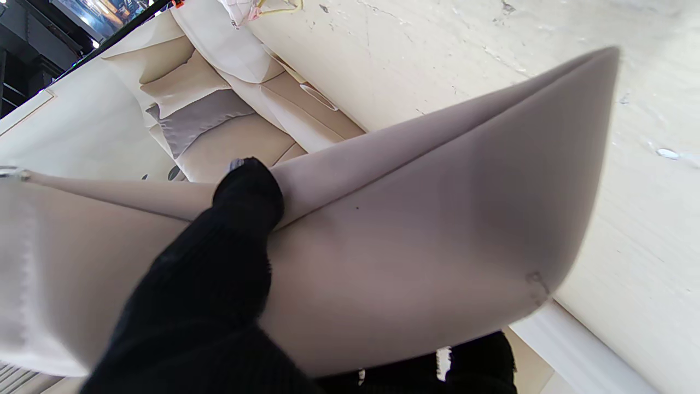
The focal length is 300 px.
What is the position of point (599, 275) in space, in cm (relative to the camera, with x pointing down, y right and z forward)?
(6.8, 24.8, 27.7)

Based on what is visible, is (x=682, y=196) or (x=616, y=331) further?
(x=616, y=331)

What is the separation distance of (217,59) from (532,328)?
0.867 metres

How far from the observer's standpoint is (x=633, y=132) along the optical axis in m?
0.161

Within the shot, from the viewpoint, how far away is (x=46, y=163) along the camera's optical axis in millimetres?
679

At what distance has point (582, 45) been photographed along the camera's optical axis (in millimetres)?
152

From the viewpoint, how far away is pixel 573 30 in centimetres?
15.1

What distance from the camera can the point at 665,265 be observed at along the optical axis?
0.668 ft

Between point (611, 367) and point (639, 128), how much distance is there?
344mm

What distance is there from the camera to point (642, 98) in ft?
0.475

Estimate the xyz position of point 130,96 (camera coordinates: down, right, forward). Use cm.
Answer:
(-27.5, -53.1, 76.9)

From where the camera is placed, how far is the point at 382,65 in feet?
1.140

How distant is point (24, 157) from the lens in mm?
680

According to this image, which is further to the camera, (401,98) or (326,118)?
(326,118)

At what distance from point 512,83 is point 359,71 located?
9.74 inches

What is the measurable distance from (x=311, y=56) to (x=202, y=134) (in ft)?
0.944

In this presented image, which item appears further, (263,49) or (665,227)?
(263,49)
